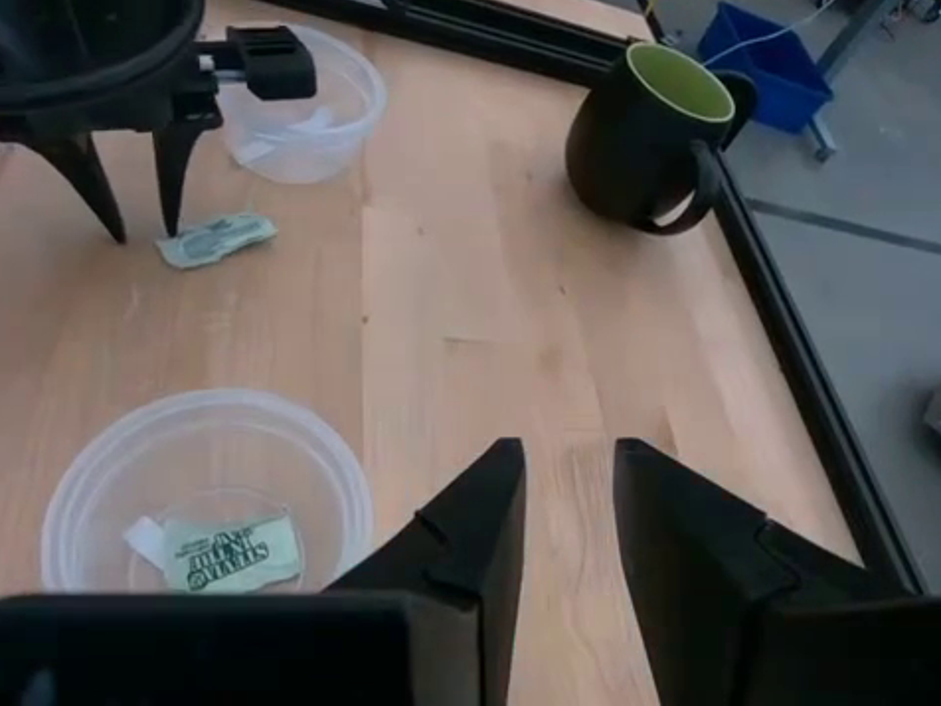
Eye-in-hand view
Distance of the cup seen at <665, 111> from the lens?
[A] 40.8 centimeters [B] 14.1 centimeters [C] 24.0 centimeters
Answer: [A]
Compute the depth of the pale green packet seen at <220, 556> in camera coordinates.
[A] 25.7 centimeters [B] 12.5 centimeters
Answer: [A]
Any idea how wide the cup seen at <665, 111> is?
[A] 10.1 centimeters [B] 15.6 centimeters
Answer: [A]
